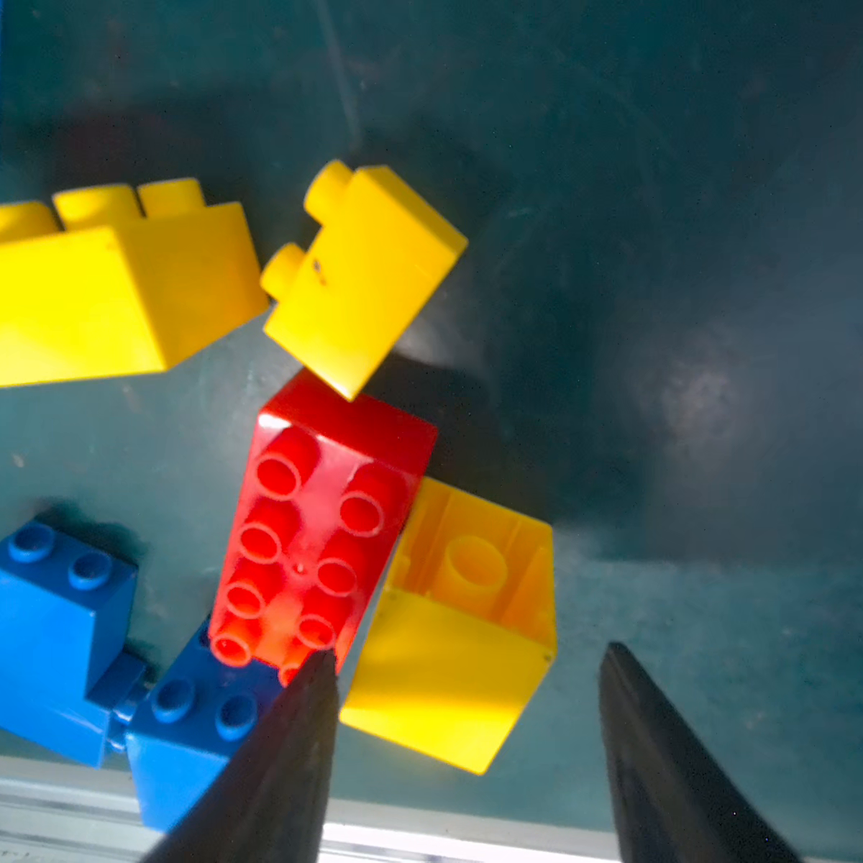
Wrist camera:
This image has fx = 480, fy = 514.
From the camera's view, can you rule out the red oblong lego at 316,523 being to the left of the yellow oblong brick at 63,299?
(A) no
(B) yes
B

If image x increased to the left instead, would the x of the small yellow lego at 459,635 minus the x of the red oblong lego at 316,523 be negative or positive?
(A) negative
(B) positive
A

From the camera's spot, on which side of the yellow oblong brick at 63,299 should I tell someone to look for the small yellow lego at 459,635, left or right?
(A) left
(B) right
B

